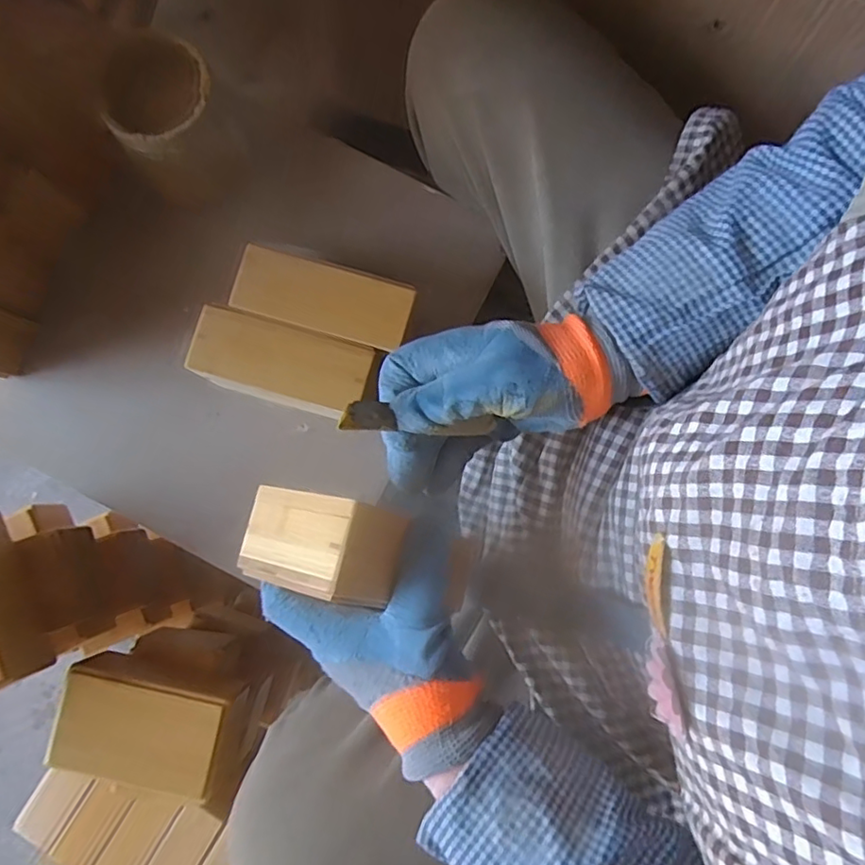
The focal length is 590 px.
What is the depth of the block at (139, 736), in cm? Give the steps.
Edge pixels: (59, 703), (250, 749)
Real span ≈ 15.2 cm
Apparent span = √((250 − 59)² + (749 − 703)²) = 196 px
Depth = focal length × real span ÷ apparent span = 590 × 15.2 ÷ 196 = 45.8 cm
